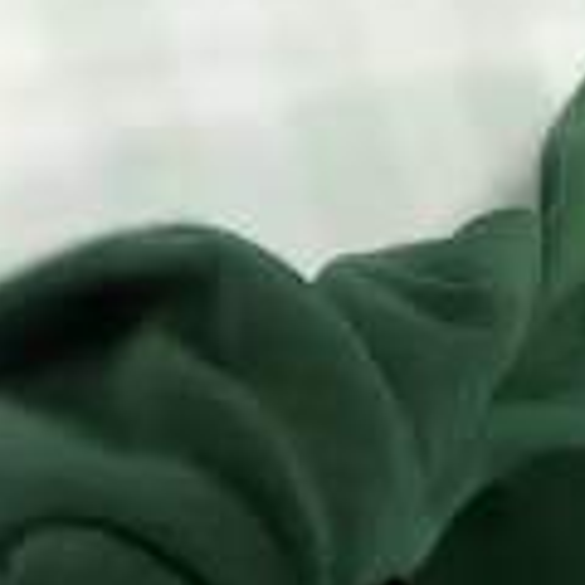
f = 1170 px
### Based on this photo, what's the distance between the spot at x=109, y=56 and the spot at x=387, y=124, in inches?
4.2 inches

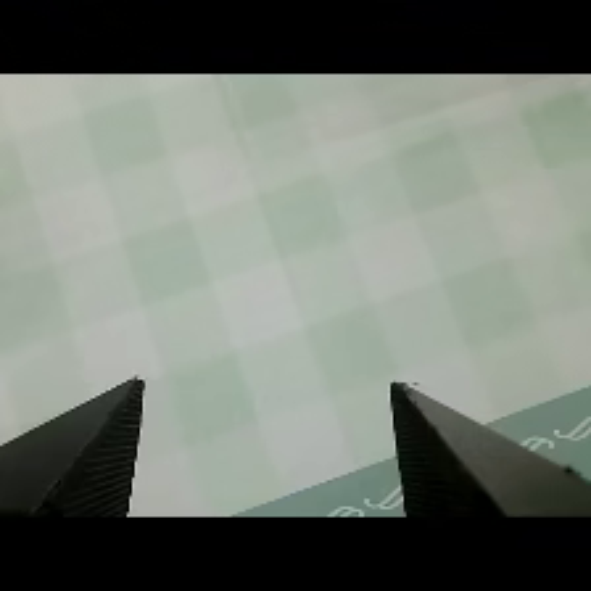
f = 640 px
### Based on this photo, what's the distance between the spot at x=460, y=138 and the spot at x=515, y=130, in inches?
1.3 inches

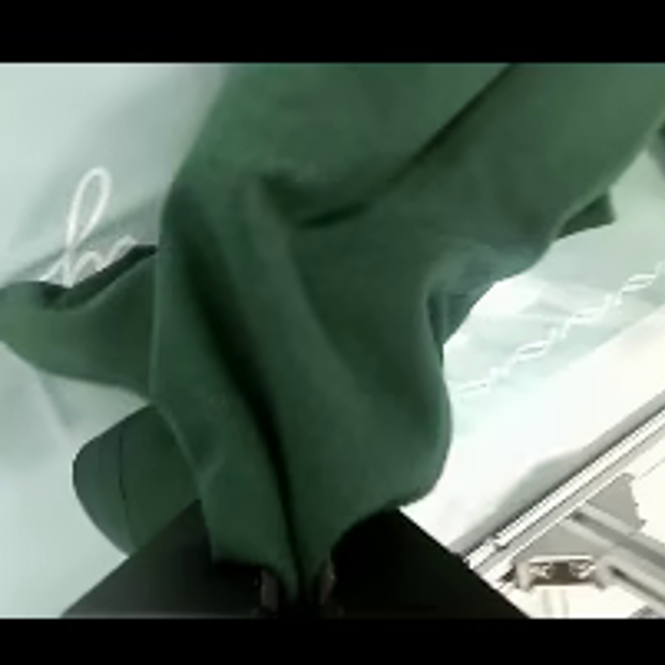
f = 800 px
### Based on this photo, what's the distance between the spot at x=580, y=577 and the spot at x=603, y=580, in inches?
0.4 inches

